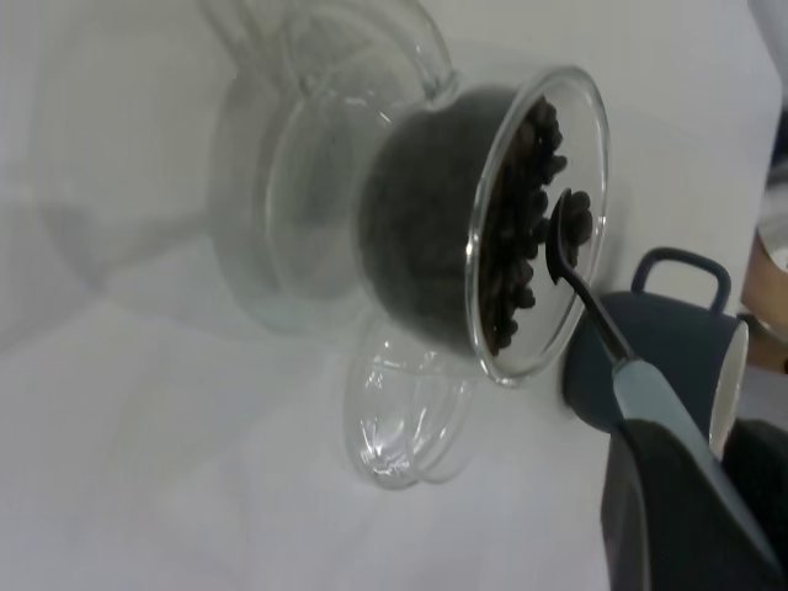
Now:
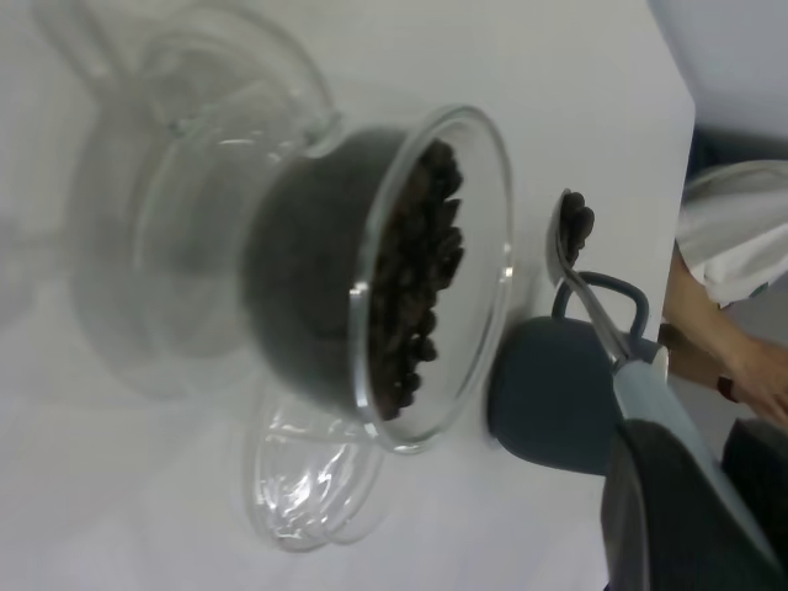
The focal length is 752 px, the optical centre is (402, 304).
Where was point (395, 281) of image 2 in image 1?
[499, 229]
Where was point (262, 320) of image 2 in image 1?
[378, 262]
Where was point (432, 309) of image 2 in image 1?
[530, 262]
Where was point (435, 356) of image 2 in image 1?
[532, 304]
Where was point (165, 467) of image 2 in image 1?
[280, 397]
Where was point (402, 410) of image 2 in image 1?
[500, 351]
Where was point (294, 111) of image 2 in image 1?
[402, 77]
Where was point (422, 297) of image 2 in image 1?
[521, 250]
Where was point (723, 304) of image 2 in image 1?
out of view
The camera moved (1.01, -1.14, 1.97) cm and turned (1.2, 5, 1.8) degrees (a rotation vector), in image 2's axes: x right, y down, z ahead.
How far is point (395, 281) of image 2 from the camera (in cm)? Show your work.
Match in image 1: (499, 229)
Lens distortion: small
Without the rotation = (499, 229) rotated by (-1.2, -5, -1.8) degrees = (431, 243)
Disparity in y = 243 − 281 = -38 px
Pixels from centre = 243 − 304 = -61 px
Depth = (focal length × move down − pixels from centre × move ahead) ÷ disparity = (752 × (-1.14) − (-61) × 1.97) ÷ (-38) = (-857.28 − (-120.17)) ÷ (-38) = -737.11 ÷ (-38) = 19.4 cm
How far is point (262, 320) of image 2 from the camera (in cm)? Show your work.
Match in image 1: (378, 262)
Lens distortion: small
Without the rotation = (378, 262) rotated by (-1.2, -5, -1.8) degrees = (311, 279)
Disparity in x = 311 − 262 = 49 px
Pixels from centre = 311 − 402 = -91 px
Depth = (focal length × move right − pixels from centre × move ahead) ÷ disparity = (752 × 1.01 − (-91) × 1.97) ÷ 49 = (759.52 − (-179.27)) ÷ 49 = 938.79 ÷ 49 = 19.2 cm
